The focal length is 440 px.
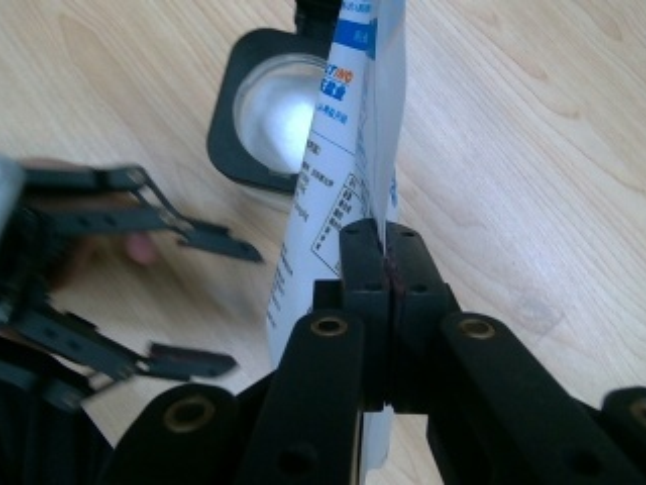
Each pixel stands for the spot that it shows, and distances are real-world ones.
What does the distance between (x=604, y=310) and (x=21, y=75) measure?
1.341 ft

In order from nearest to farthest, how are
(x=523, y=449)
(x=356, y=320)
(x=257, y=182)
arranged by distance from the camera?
(x=523, y=449), (x=356, y=320), (x=257, y=182)

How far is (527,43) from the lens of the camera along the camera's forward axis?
28.4cm

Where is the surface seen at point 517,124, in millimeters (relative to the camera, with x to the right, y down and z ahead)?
(128, -77, 280)

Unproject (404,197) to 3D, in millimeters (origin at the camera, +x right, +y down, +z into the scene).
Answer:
(53, -29, 279)

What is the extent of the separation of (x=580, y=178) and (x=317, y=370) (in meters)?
0.279

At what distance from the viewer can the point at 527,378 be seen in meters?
0.060

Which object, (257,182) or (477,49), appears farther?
(477,49)

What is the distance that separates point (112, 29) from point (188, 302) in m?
0.188

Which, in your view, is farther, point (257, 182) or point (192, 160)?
point (192, 160)

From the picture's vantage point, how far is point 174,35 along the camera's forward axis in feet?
0.950

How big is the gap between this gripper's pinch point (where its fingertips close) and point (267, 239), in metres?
0.176

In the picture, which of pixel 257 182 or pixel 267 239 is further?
pixel 267 239

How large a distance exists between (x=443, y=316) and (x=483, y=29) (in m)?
0.272

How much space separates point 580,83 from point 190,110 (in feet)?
0.843

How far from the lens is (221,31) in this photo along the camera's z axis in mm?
289

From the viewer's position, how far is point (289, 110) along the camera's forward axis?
0.207 m

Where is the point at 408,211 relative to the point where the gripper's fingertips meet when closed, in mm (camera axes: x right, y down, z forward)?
(43, -24, 169)

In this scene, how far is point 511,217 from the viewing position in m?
0.276

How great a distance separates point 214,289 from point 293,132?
12.2 cm

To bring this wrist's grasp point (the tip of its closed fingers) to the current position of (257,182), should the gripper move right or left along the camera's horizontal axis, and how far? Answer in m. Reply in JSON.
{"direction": "left", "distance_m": 0.042}

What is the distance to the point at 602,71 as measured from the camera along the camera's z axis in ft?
0.922

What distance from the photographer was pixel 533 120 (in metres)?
0.280

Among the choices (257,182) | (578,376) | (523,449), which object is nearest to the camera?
(523,449)

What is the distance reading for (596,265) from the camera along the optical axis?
10.75 inches

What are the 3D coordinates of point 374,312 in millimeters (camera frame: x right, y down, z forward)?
(10, 13, 80)

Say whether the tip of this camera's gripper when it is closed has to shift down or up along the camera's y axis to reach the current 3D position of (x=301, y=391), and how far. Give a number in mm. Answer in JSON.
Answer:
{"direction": "down", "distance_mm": 16}
